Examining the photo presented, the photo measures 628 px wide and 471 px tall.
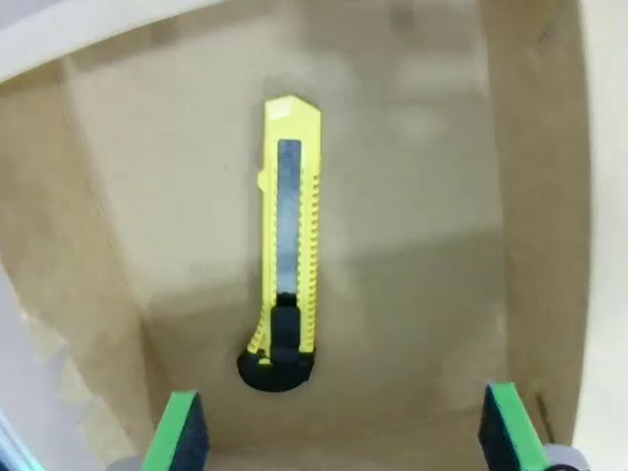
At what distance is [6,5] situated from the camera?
186mm

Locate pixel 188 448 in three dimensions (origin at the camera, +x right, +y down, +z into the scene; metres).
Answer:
(-0.032, 0.053, 0.119)

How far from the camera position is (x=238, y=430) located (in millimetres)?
275

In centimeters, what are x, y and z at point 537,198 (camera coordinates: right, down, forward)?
(8.4, -1.4, 18.3)

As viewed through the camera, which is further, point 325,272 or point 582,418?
point 325,272

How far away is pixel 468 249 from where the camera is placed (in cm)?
23.3

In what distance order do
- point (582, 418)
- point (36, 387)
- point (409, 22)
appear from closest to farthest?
1. point (582, 418)
2. point (409, 22)
3. point (36, 387)

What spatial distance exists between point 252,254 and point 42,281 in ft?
0.317

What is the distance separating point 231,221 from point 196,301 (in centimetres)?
4.5

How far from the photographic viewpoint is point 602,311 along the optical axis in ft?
0.495

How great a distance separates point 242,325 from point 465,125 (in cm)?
13.9

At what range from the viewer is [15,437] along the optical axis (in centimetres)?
47.0

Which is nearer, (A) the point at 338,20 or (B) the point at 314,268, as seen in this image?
(A) the point at 338,20

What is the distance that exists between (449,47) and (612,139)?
90mm

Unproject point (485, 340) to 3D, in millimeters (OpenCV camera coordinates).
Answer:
(88, 54, 254)

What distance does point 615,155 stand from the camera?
12.8 cm

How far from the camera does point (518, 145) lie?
0.191 metres

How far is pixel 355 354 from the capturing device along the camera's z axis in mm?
255

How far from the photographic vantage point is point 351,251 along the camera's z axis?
0.234m

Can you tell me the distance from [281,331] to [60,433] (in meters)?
0.172

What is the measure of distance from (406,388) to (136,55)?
0.685ft

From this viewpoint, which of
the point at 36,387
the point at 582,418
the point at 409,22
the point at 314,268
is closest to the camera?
the point at 582,418

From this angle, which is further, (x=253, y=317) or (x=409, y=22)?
(x=253, y=317)
